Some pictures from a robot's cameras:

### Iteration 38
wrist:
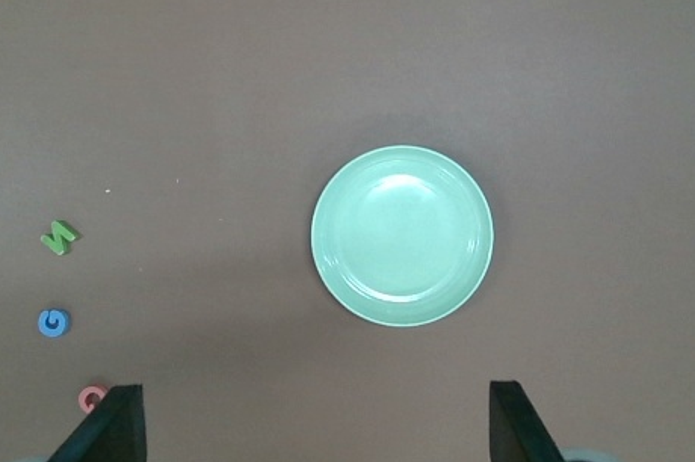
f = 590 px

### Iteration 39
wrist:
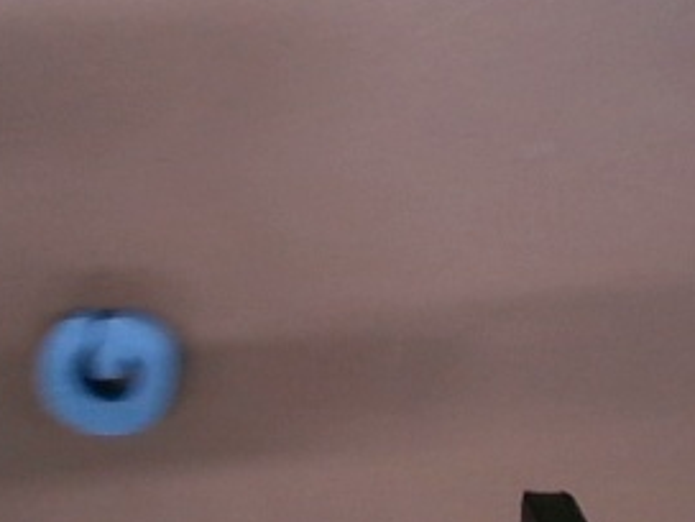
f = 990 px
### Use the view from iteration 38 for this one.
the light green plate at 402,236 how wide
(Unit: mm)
201 mm


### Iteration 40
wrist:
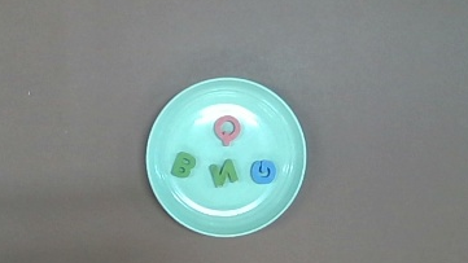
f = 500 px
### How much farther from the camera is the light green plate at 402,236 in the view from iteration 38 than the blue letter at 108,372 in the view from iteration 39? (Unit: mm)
417 mm

